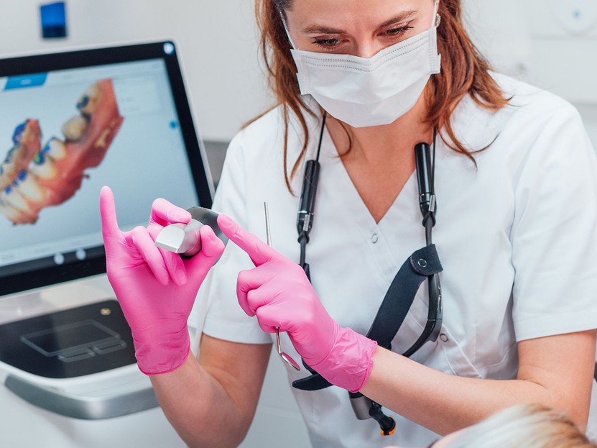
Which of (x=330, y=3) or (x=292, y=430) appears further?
(x=292, y=430)

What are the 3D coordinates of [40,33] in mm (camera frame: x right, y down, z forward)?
(-561, -414, 2594)

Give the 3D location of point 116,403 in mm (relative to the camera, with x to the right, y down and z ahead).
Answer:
(-241, 238, 1568)

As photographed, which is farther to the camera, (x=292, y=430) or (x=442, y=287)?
(x=292, y=430)

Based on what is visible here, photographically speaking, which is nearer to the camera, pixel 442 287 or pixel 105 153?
pixel 442 287

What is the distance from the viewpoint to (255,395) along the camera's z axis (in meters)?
1.53

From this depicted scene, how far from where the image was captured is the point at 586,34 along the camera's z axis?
203cm

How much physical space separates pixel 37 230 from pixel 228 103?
0.82 m

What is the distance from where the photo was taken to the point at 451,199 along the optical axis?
1407 millimetres

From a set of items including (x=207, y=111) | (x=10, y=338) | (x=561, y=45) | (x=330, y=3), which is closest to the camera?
(x=330, y=3)

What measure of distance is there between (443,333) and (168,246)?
358 millimetres

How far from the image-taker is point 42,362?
64.9 inches

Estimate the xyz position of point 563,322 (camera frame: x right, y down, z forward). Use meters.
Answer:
(0.29, 0.11, 1.35)

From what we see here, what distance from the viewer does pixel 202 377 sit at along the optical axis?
1.43 meters

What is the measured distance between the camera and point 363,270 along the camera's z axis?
1444 mm

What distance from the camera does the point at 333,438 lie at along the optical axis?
1.49 m

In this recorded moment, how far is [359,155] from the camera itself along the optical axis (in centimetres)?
147

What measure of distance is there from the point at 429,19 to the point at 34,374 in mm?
713

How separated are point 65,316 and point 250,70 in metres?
0.79

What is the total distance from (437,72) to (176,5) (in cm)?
124

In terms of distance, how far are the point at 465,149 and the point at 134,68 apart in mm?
654

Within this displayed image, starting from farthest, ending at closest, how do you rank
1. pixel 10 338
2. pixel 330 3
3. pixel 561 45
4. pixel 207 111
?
pixel 207 111
pixel 561 45
pixel 10 338
pixel 330 3

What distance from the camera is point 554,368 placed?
1339mm
